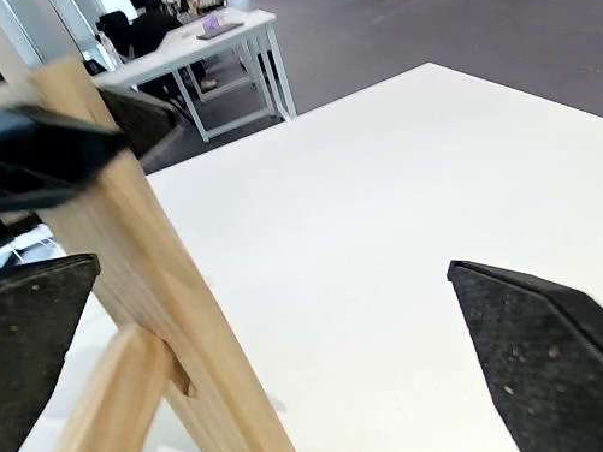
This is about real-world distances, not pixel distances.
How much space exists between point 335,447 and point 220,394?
12.8 cm

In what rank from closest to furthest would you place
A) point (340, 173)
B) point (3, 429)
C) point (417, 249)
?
point (3, 429) < point (417, 249) < point (340, 173)

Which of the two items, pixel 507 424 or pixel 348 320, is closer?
pixel 507 424

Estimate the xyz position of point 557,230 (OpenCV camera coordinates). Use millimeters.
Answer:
(201, 4, 304)

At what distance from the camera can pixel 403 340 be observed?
0.862 feet

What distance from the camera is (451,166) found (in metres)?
0.412

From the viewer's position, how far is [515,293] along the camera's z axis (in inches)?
2.95

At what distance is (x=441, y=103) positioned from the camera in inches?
21.20

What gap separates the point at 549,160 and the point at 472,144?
0.080m

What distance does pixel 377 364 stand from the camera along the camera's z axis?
0.252m

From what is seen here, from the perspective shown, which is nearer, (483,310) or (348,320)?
(483,310)

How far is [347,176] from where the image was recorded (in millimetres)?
457

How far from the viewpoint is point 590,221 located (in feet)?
0.992

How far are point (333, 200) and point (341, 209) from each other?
0.075 ft

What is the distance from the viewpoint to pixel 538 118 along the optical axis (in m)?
0.437

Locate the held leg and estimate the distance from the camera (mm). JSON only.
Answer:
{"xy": [152, 278], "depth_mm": 109}

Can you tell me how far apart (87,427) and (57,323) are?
37 mm

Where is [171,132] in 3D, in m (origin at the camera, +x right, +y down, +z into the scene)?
(-0.038, -0.027, 0.105)
